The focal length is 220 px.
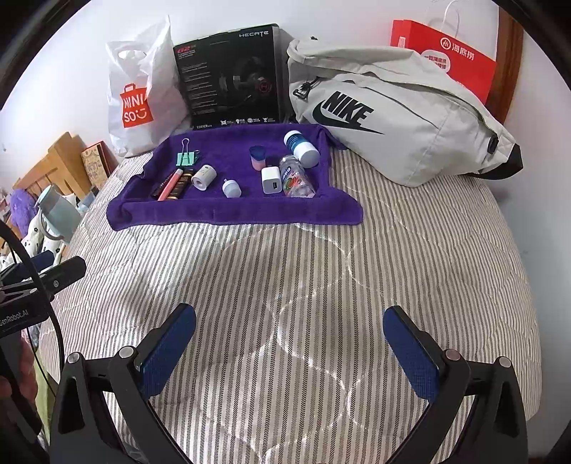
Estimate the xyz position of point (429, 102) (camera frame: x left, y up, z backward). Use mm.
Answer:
(-187, 188, -204)

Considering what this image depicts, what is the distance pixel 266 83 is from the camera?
0.354 m

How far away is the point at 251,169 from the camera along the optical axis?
34.4cm

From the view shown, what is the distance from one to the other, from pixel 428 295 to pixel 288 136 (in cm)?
31.9

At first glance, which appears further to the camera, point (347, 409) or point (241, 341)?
point (241, 341)

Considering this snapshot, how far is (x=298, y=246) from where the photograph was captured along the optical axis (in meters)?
0.263

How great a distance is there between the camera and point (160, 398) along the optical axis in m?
0.161

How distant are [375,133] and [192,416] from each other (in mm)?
428

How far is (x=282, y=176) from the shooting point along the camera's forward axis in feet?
0.987

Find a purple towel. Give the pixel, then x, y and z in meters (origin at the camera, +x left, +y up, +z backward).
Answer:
(221, 214), at (0.089, 0.036, -0.276)

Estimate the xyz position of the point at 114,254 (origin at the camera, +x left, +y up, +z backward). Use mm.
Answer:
(283, -20, -270)

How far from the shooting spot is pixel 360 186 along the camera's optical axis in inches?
12.50

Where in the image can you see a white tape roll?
[203,177]

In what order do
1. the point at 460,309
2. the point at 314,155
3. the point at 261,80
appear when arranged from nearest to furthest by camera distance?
1. the point at 460,309
2. the point at 314,155
3. the point at 261,80

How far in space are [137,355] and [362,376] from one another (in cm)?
19.2

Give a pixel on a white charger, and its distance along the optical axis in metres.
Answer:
(272, 180), 0.292 metres

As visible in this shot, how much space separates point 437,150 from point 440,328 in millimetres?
230

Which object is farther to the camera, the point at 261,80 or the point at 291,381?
the point at 261,80

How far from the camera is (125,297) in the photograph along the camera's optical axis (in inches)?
8.99

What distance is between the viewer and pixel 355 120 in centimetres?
29.4
